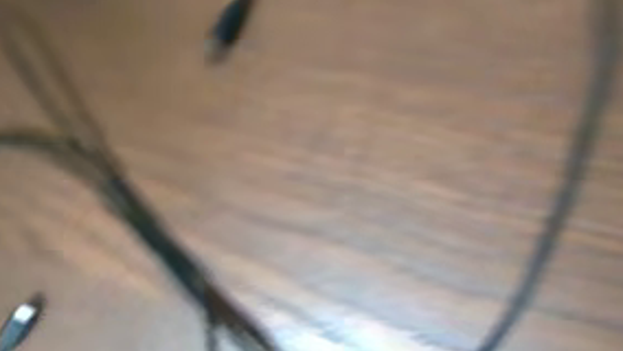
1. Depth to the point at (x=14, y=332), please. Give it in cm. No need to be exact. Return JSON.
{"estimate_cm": 40}
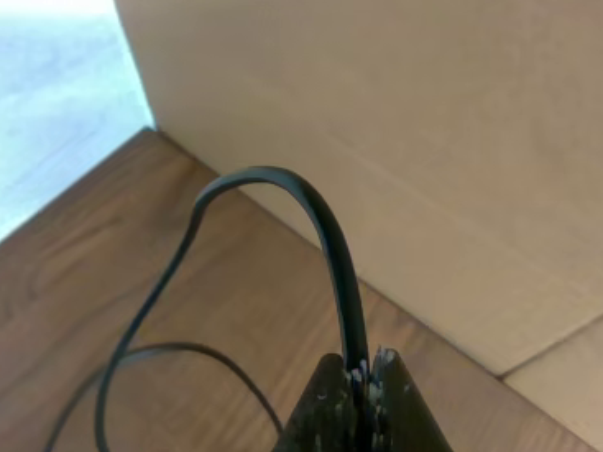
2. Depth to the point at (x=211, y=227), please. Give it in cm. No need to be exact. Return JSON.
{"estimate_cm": 50}
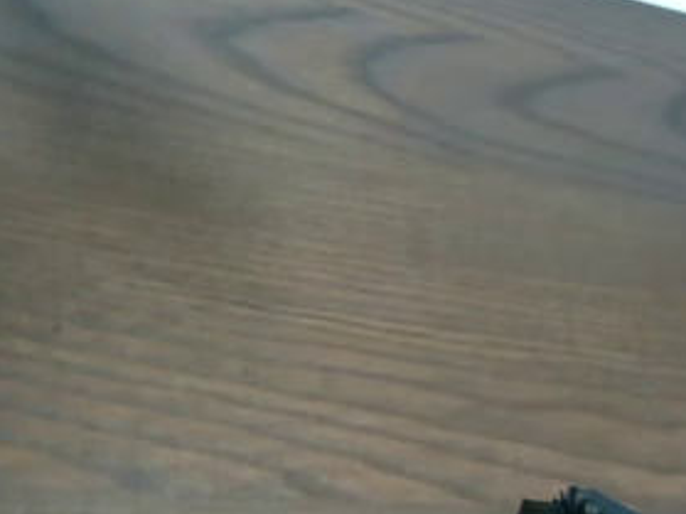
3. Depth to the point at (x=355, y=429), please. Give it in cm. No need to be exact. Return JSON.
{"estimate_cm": 41}
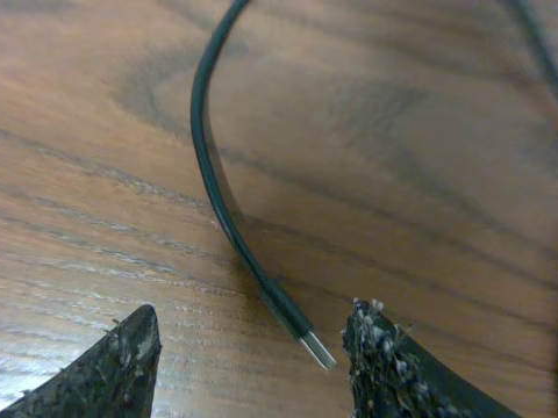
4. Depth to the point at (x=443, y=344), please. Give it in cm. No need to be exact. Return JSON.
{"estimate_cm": 15}
